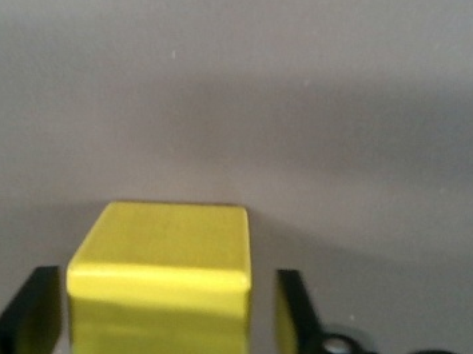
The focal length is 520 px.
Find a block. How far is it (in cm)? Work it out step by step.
Pixel: (158, 271)
Opposite edges: (71, 313), (249, 313)
Span in pixels = 249 - 71 = 178 px
Real span: about 4.7 cm
Distance = focal length * real span / span in pixels = 520 * 4.7 / 178 = 13.7 cm
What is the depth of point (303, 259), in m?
0.184
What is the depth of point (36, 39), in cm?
17.4
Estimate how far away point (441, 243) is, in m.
0.180
